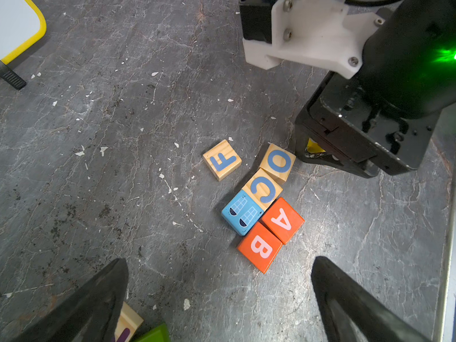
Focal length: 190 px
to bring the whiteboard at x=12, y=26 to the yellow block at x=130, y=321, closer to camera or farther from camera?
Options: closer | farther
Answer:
closer
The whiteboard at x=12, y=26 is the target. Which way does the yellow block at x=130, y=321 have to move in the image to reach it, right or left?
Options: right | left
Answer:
left
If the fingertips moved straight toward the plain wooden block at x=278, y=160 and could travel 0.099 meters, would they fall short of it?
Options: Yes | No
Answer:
Yes
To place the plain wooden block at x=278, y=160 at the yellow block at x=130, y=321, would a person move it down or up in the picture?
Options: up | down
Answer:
down
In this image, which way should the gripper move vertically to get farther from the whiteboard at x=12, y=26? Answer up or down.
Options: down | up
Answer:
down
